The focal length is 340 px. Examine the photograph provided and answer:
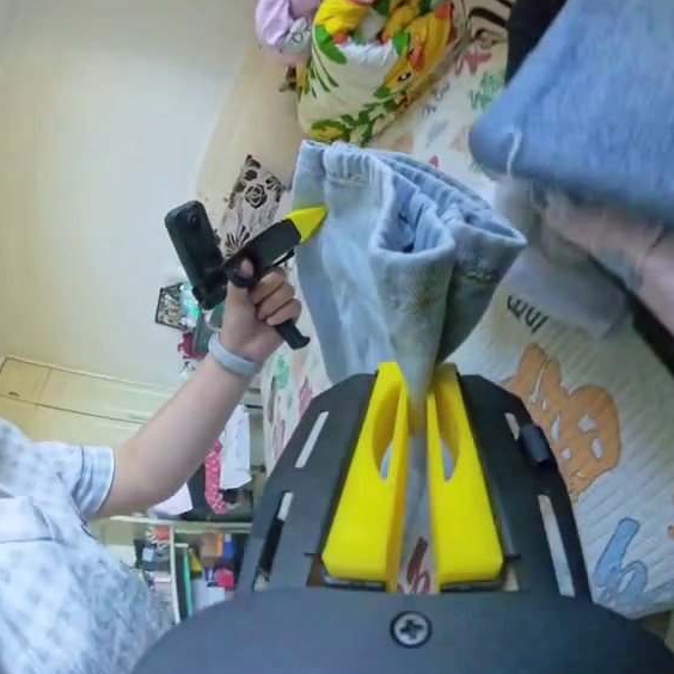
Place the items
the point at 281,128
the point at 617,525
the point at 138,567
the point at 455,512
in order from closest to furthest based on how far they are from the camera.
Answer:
the point at 455,512, the point at 617,525, the point at 281,128, the point at 138,567

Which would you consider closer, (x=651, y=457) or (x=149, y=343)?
(x=651, y=457)

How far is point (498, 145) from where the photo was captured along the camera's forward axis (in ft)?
0.535

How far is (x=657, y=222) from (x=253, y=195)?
2036mm

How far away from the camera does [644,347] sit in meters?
0.214

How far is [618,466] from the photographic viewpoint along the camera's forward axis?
8.30 inches

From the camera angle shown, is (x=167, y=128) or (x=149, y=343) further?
(x=149, y=343)

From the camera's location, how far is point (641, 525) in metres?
0.175

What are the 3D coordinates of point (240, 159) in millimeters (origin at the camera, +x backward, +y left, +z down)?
(-1931, 631, -1084)

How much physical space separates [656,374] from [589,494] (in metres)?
0.129

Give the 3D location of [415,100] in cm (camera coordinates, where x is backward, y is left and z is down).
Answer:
(-81.1, -18.4, -67.3)

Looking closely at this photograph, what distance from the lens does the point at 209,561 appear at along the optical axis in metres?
2.320

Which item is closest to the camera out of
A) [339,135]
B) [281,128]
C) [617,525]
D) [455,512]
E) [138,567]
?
[455,512]

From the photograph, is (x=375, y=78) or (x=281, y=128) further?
(x=281, y=128)

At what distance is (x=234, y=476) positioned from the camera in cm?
175.0

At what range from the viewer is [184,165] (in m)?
2.026

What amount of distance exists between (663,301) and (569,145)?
0.100 meters

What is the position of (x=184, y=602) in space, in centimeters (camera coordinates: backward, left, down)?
(-193.8, 127.0, 190.1)

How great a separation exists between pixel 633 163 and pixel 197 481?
7.992 feet

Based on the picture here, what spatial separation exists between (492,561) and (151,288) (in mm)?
2986

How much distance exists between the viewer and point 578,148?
132 millimetres

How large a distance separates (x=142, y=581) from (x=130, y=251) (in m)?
2.533

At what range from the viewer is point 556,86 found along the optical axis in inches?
5.61
